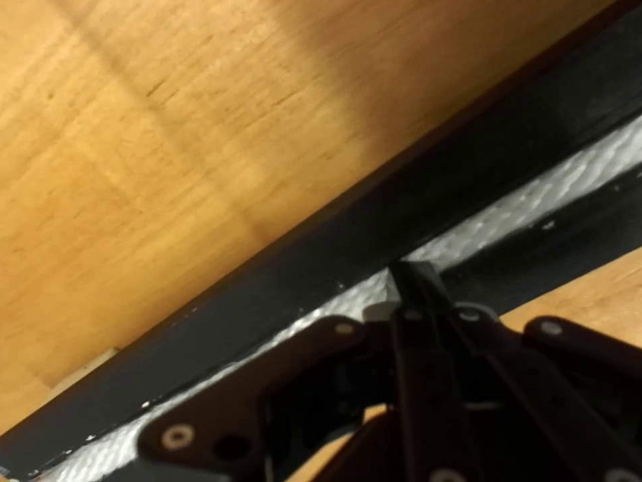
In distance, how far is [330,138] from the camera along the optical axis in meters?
0.206

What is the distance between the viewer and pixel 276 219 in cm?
22.9

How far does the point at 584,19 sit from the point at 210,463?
0.183 meters

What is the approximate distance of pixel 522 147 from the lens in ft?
0.474

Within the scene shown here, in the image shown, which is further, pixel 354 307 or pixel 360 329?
pixel 354 307

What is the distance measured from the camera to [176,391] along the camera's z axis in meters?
0.216

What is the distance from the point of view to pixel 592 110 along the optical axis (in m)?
0.136

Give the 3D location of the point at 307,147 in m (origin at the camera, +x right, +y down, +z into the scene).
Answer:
(-0.006, -0.040, 0.209)

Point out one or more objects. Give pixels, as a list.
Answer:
- rope [578, 176]

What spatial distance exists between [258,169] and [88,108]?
0.077 metres

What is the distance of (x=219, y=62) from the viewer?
0.195m

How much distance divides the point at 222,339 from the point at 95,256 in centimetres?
10.0

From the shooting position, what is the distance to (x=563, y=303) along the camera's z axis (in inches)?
9.16

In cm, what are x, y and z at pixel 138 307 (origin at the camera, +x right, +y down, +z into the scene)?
(-9.9, 3.6, 26.9)

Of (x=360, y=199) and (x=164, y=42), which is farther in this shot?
(x=164, y=42)

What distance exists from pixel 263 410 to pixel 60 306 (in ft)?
0.745

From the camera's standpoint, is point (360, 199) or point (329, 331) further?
point (360, 199)

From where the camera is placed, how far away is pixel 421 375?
3.73 inches
